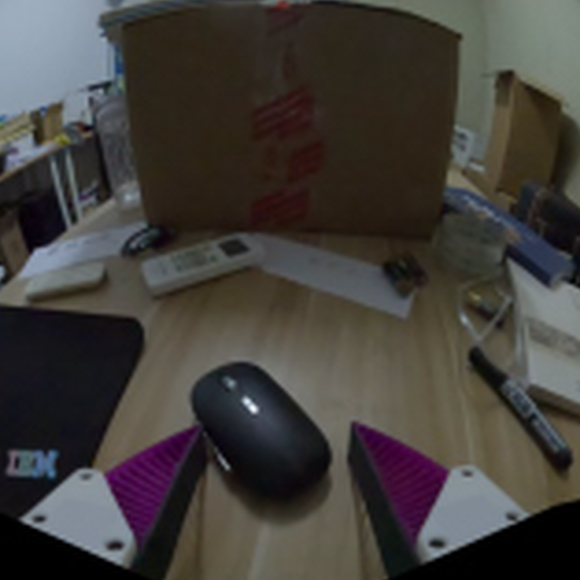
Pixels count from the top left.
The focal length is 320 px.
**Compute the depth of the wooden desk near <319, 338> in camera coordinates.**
Approx. 27.0 centimeters

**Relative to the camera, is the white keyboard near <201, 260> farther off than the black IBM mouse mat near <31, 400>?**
Yes

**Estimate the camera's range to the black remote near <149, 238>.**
Approx. 38.5 centimeters

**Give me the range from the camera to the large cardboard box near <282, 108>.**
Approx. 32.3 centimeters

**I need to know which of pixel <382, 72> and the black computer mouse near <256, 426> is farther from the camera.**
Pixel <382, 72>

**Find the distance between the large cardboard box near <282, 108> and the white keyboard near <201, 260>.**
Approx. 19.3 centimeters

